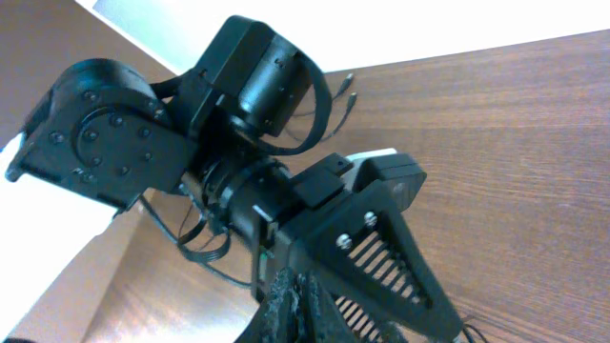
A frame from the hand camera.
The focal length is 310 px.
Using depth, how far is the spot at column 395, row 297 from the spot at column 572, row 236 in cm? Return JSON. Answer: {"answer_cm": 32.0}
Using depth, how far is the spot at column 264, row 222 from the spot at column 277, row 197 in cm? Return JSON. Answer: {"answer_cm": 1.4}
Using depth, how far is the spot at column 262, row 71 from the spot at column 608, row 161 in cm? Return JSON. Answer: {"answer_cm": 40.2}
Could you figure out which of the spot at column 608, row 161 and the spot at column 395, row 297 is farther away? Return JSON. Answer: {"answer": "spot at column 608, row 161"}
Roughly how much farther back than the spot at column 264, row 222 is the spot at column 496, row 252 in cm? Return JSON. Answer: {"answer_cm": 21.4}
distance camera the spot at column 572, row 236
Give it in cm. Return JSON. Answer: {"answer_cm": 33.3}
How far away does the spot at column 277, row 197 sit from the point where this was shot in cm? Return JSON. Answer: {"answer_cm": 15.5}
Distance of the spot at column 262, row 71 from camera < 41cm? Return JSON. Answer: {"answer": true}
